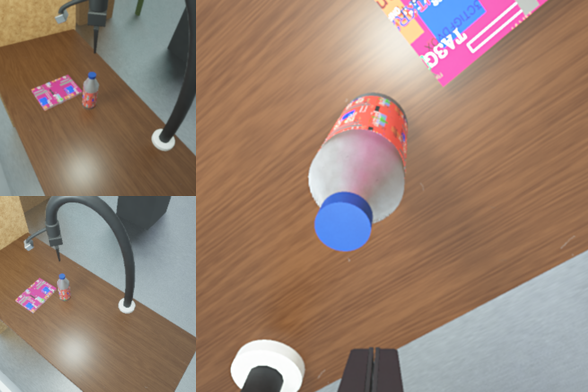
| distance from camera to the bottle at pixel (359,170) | 23.9 centimeters |
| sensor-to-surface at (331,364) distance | 52.7 centimeters |
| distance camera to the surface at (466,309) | 47.6 centimeters |
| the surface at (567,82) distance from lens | 35.9 centimeters |
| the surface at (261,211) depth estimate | 43.2 centimeters |
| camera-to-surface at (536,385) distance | 162.5 centimeters |
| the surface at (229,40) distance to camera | 35.9 centimeters |
